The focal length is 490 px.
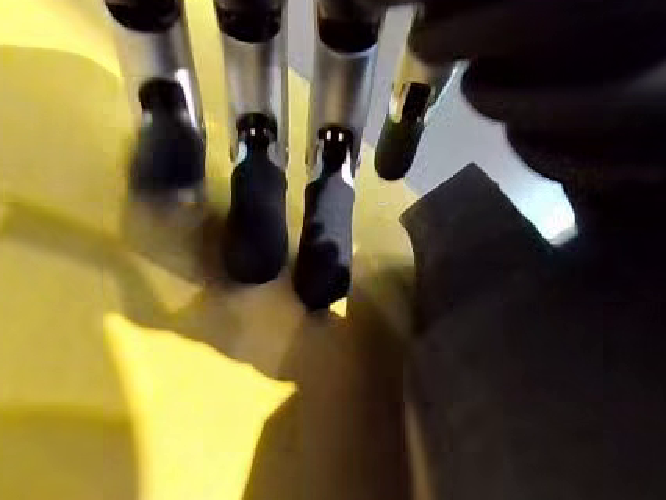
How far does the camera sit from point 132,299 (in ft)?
0.230

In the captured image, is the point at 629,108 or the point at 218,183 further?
the point at 218,183

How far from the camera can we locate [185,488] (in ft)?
0.200

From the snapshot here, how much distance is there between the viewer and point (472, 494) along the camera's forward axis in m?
0.073

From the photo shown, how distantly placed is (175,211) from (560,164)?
64 mm

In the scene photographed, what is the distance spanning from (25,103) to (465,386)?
92mm

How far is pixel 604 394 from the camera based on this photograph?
0.069 m

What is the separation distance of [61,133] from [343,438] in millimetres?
71

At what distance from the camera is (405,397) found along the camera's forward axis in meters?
0.097

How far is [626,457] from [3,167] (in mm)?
97

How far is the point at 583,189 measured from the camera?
83 mm

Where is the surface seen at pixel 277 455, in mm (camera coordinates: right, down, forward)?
(-8, 31, 72)

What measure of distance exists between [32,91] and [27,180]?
55 mm

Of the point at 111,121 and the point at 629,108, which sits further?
the point at 111,121

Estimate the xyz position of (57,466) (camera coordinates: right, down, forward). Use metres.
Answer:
(-0.042, 0.033, 0.070)

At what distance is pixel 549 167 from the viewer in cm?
8.1

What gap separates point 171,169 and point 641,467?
3.33 inches

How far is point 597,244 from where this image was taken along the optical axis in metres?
0.086

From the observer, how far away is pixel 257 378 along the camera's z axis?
0.253ft

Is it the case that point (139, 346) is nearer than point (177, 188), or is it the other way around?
point (139, 346)

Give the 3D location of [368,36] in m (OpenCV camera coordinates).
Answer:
(0.006, -0.036, 0.088)
